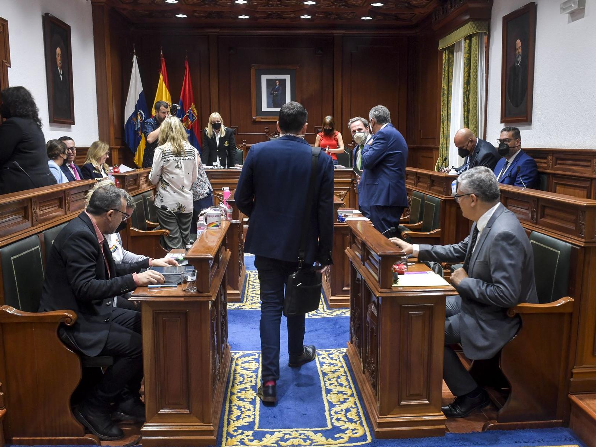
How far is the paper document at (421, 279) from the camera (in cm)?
274.0
